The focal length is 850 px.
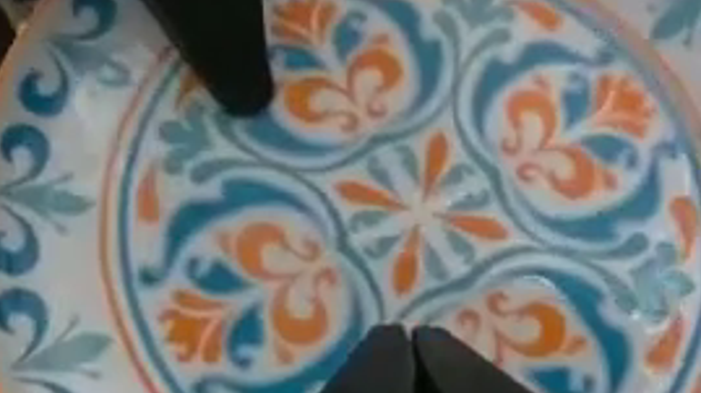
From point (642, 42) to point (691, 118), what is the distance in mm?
22

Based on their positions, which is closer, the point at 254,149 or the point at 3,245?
the point at 3,245

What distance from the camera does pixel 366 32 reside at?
21.5 centimetres

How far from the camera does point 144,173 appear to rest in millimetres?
203

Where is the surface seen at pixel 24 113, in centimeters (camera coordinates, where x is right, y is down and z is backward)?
(-7.7, -2.0, -19.7)

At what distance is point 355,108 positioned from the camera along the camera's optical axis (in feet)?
0.695

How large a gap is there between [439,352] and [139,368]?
0.357 feet

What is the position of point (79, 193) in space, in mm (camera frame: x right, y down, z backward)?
(-64, -1, -197)

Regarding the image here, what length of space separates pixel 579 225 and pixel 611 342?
28mm

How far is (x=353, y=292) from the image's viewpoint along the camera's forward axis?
197 mm

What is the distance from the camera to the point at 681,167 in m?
0.198

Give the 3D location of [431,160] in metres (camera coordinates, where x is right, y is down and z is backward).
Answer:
(0.019, -0.009, -0.207)

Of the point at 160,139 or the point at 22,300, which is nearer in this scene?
the point at 22,300

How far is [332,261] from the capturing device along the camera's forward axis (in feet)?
0.659

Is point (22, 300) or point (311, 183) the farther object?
point (311, 183)

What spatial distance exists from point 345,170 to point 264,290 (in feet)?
0.117

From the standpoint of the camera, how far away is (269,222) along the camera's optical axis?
204 millimetres

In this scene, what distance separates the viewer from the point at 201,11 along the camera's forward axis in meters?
0.202

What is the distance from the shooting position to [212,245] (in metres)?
0.201

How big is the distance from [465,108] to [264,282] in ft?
0.214
